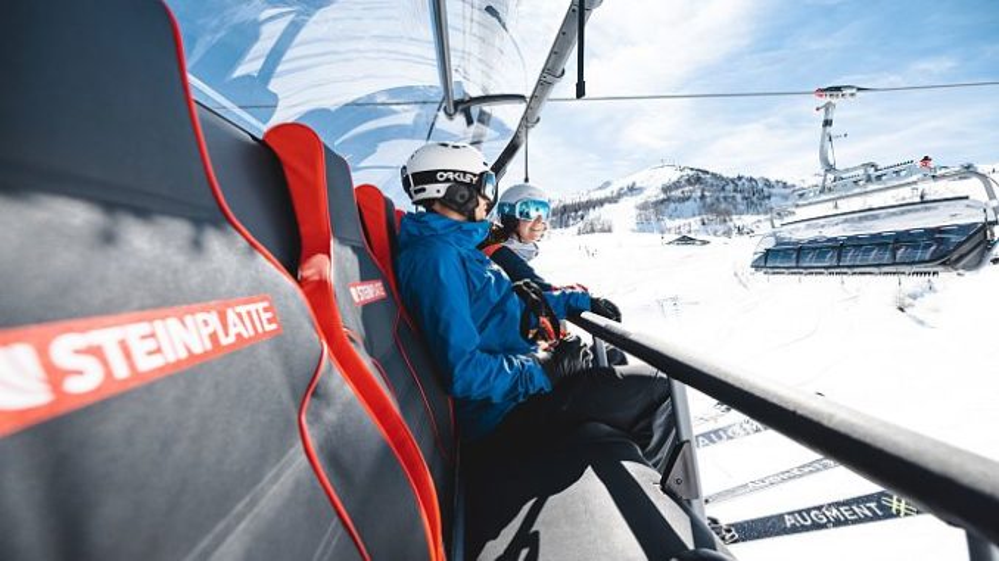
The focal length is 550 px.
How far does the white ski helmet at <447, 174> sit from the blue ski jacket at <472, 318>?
0.46 metres
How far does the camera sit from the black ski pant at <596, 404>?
1.45 metres
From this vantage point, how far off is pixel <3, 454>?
0.44 metres
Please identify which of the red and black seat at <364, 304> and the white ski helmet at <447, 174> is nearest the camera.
the red and black seat
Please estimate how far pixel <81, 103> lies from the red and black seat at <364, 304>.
0.58 metres
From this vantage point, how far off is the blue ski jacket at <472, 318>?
1.51 metres
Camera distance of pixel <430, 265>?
1.34 metres
